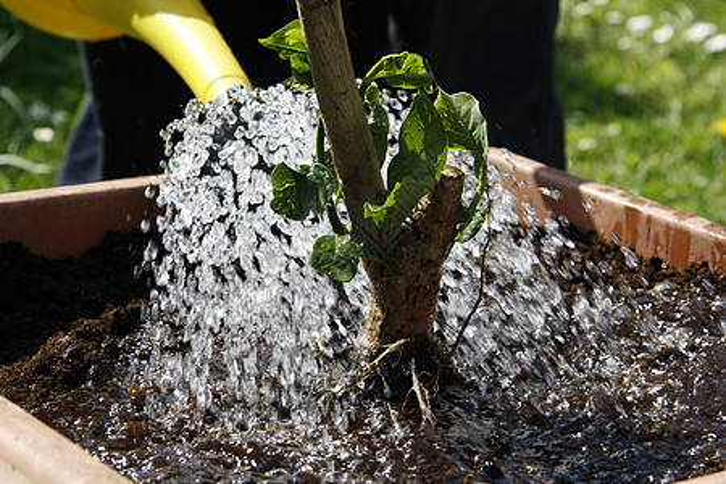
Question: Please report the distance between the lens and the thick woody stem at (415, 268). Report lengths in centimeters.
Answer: The thick woody stem at (415, 268) sits about 89.3 cm away.

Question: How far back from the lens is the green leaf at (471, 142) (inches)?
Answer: Maybe 34.5 in.

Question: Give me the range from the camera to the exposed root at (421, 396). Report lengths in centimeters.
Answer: The depth is 90.7 cm.

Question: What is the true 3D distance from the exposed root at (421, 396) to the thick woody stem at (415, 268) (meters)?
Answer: approx 0.077 m

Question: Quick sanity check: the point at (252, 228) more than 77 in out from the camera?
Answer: No.

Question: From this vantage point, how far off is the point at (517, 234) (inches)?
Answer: About 43.3 in.

